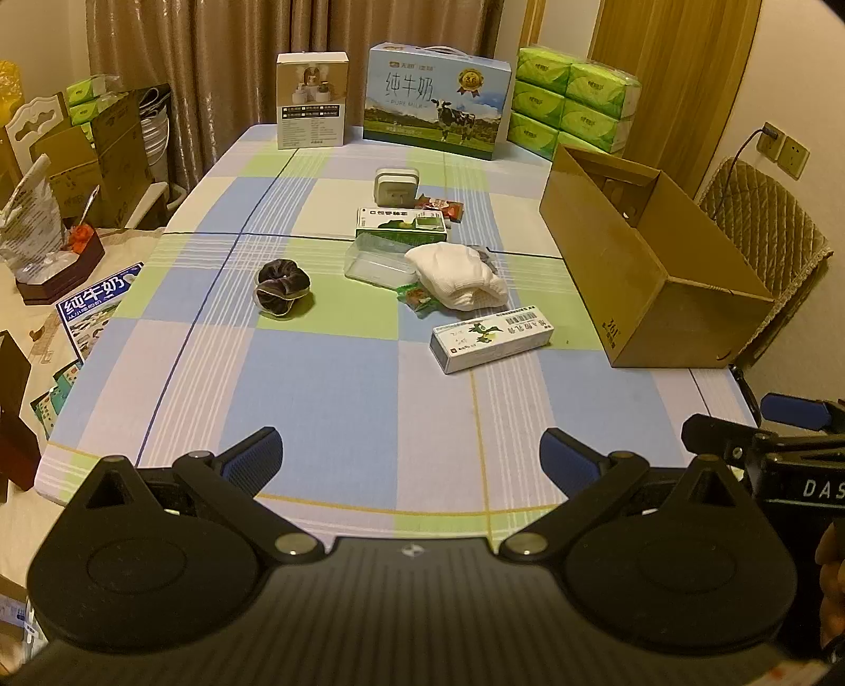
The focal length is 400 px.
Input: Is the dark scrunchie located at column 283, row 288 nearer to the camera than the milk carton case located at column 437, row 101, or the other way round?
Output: the dark scrunchie
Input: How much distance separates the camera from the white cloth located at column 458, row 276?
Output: around 40.0 centimetres
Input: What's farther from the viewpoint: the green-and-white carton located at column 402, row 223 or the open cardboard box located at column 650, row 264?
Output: the green-and-white carton
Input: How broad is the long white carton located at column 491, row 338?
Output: around 4.6 centimetres
